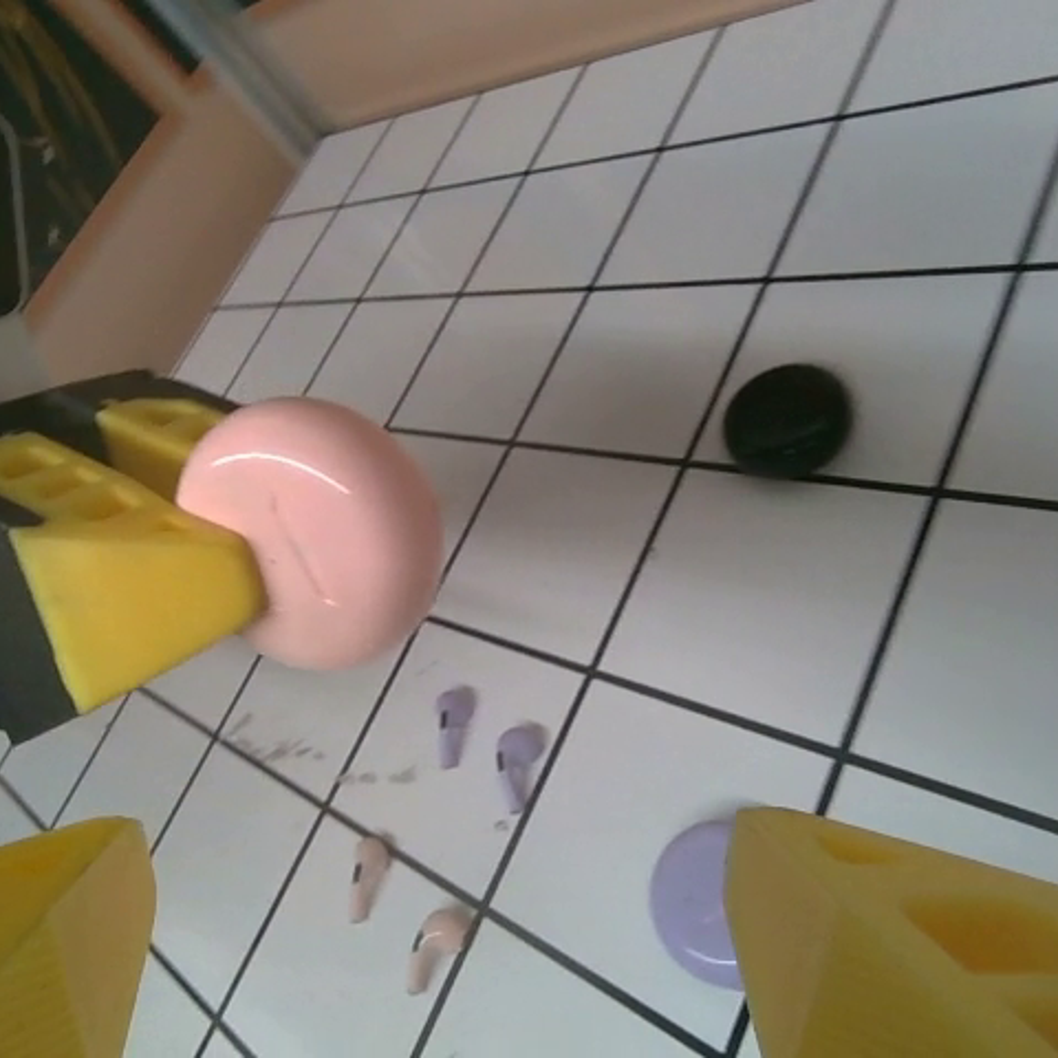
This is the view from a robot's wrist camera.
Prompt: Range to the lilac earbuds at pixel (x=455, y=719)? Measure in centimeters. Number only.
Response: 37.4

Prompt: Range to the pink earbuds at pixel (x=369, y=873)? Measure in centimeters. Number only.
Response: 36.2

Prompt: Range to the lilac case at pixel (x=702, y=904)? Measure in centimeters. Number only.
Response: 26.5

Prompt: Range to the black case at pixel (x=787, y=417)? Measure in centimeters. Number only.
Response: 33.3

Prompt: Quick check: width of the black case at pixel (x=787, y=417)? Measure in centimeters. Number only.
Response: 4.8

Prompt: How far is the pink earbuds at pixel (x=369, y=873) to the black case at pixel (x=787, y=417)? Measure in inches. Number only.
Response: 9.8

